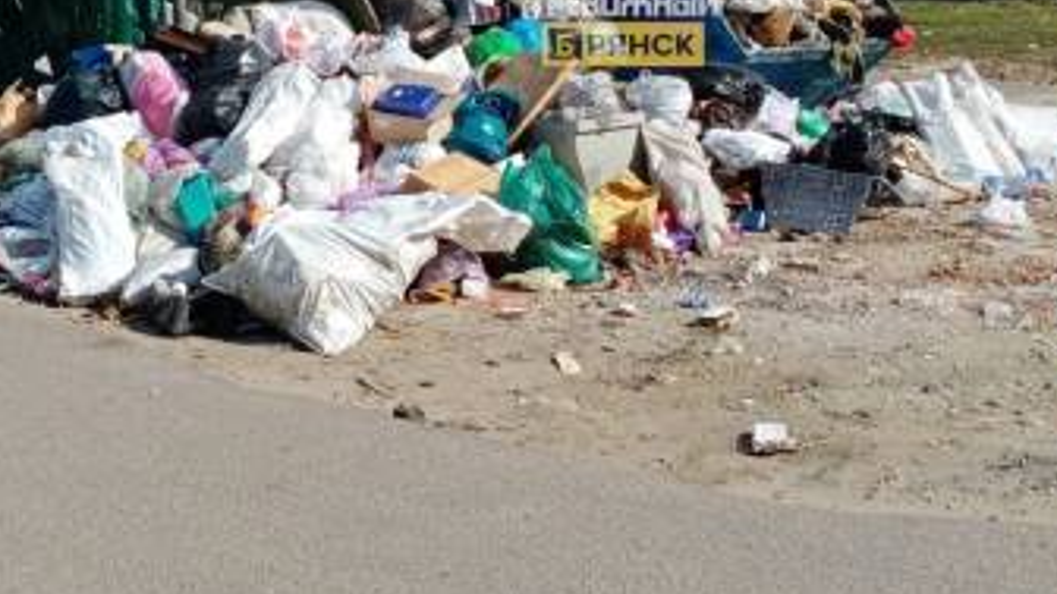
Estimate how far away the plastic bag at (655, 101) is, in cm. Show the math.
Opposite edges: (625, 98), (694, 98)
Physical span: about 38.4 cm
Span in the image = 694 - 625 = 69 px
Focal length: about 1910 px
Depth = focal length * physical span / span in the image = 1910 * 38.4 / 69 = 1063.0 cm
